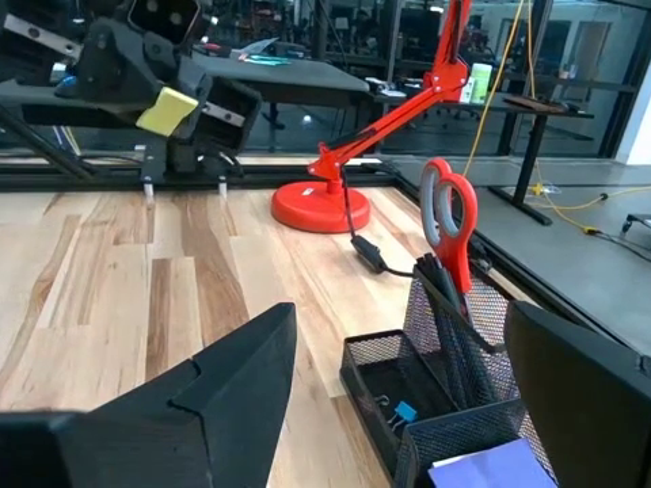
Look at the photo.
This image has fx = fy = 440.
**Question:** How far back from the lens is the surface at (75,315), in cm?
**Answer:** About 41.3 cm

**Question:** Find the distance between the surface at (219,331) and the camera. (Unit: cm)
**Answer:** About 40.8 cm

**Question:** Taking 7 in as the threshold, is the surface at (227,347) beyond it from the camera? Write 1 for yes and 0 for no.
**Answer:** 0

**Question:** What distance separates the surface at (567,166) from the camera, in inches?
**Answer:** About 181.8 in

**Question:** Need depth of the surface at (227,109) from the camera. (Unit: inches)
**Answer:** About 14.3 in

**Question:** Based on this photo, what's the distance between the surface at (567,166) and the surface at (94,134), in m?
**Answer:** About 4.883 m

